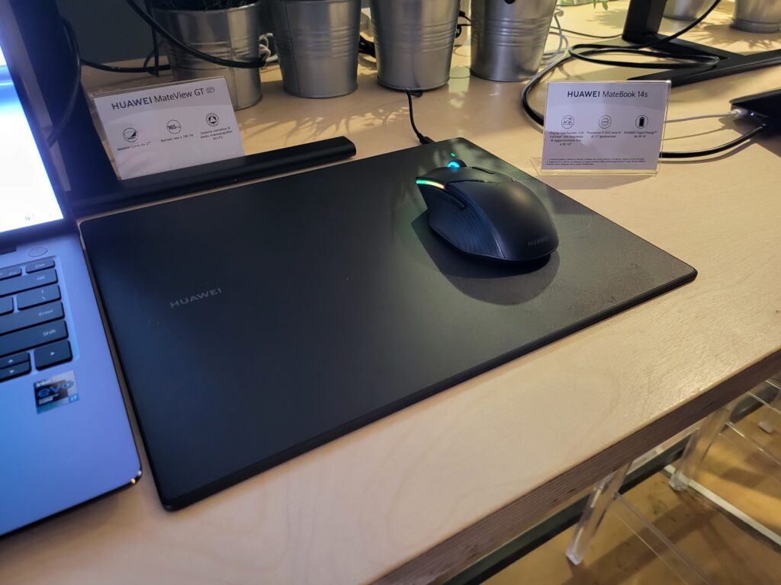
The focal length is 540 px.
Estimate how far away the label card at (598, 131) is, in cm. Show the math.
Endpoints: (543, 126), (665, 126)
Real size ≈ 10.9 cm
Size in pixels = 665 - 543 = 122 px
Depth = focal length · real size / size in pixels = 540 · 10.9 / 122 = 48.2 cm
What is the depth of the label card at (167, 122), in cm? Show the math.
Endpoints: (99, 136), (234, 110)
Real size ≈ 11.6 cm
Size in pixels = √((234 - 99)² + (136 - 110)²) = 137 px
Depth = focal length · real size / size in pixels = 540 · 11.6 / 137 = 45.7 cm
